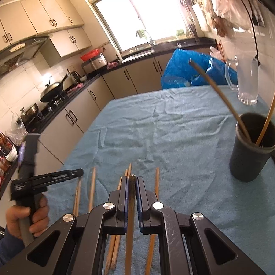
[request] Let me know the depth of pixel (165, 110). Use cm.
[reply] Roughly 42.0 cm.
[request] How far from the camera would you say the blue plastic bag @ (187, 70) is, in cm?
[reply] Roughly 64.9 cm.
[request] How far is the blue plastic bag @ (187, 70) from pixel (211, 153), in cm?
[reply] Roughly 60.4 cm.
[request] depth of pixel (213, 227)
Use cm.
[reply] Roughly 5.1 cm.
